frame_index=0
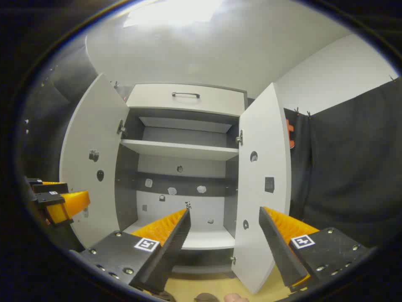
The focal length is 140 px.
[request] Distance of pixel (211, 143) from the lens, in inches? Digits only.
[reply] 30.5
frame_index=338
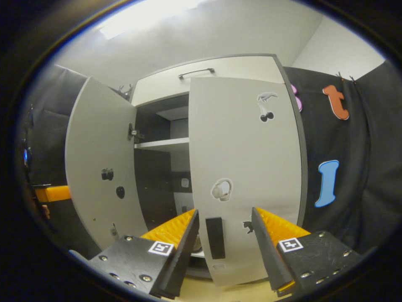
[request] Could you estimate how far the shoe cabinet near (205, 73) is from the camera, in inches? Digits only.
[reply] 13.9
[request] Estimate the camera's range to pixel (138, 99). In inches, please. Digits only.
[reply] 16.6
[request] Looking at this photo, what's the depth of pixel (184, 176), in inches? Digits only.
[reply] 25.5
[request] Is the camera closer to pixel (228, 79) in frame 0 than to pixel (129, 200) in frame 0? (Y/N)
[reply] N.
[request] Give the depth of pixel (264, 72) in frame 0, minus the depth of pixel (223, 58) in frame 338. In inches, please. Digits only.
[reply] 41.5
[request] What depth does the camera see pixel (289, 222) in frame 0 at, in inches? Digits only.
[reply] 3.3
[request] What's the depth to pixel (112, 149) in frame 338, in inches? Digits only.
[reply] 13.0
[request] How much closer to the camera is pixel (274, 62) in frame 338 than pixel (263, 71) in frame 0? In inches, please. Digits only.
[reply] 43.0
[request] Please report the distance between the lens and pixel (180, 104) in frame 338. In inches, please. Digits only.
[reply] 17.4
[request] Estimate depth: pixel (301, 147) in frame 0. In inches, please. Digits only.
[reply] 32.9
